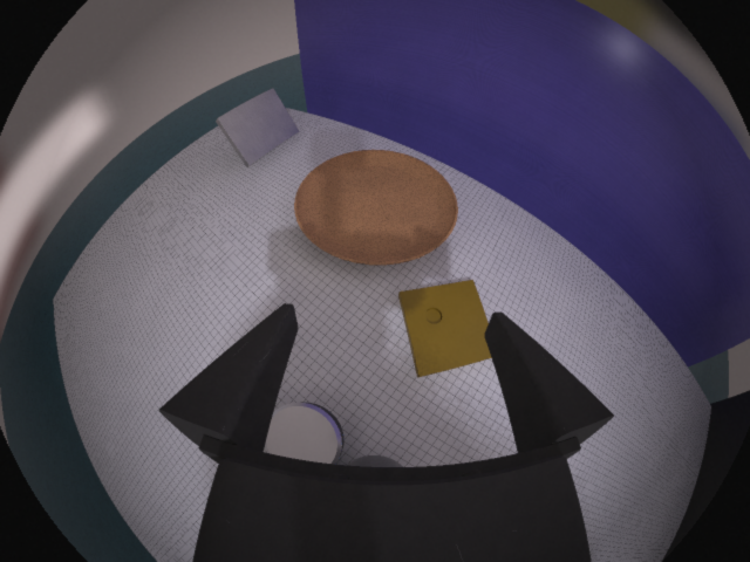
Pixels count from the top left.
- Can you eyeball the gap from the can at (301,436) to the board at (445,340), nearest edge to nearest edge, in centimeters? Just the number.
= 10.5
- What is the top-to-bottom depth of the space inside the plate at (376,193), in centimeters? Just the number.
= 1.9
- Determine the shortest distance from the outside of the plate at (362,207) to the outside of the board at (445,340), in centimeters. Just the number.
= 3.6
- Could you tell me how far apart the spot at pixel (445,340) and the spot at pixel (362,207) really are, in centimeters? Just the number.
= 23.9
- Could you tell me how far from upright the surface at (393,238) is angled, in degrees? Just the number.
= 90
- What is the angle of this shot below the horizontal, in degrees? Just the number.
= 63
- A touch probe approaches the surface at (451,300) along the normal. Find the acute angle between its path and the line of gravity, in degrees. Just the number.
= 0
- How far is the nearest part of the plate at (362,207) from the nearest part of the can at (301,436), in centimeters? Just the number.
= 18.0
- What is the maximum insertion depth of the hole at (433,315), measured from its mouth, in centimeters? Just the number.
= 0.6
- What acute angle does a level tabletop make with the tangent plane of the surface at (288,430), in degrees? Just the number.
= 0
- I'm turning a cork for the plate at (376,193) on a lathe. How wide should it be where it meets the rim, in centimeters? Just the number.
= 25.6
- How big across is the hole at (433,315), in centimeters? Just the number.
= 2.2
